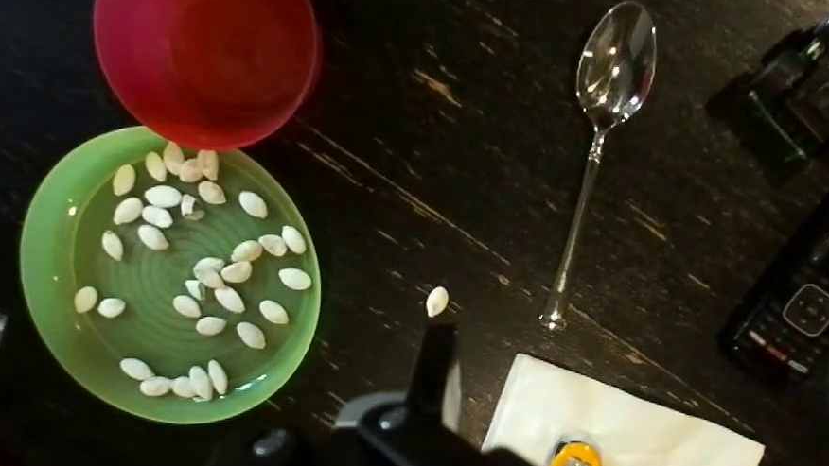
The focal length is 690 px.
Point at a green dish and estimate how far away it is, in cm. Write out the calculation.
Location: (48, 271)
Edge pixels: (20, 241), (318, 318)
Apparent size = √((318 − 20)² + (318 − 241)²) = 308 px
True size ≈ 18.6 cm
Distance from the camera = focal length × true size / apparent size = 690 × 18.6 / 308 = 41.7 cm
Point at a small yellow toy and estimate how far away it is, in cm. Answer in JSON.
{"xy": [576, 463], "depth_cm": 43.5}
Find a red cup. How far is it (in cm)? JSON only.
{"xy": [206, 34], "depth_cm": 41.2}
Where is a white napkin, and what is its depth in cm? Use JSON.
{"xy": [665, 440], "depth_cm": 44.1}
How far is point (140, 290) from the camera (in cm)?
44.2
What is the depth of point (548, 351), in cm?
44.0
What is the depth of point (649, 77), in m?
0.390
